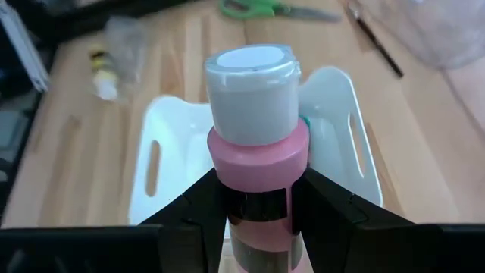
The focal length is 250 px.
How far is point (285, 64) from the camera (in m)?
0.068
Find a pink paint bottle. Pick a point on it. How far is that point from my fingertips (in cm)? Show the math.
Where the fingertips would meet: pixel (264, 178), depth ≈ 10.9 cm
Pink paint bottle: pixel (258, 135), depth ≈ 7.3 cm
Ahead = object depth - fingertip depth = 7.3 - 10.9 = -3.6 cm
Right of the fingertips ≈ -0.5 cm
Down from the fingertips ≈ -1.9 cm
Total distance = √(ahead² + right² + down²) = √((-3.6)² + (-0.5)² + (-1.9)²) = 4.1 cm
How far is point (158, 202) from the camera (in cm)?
23.6
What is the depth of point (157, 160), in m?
0.262
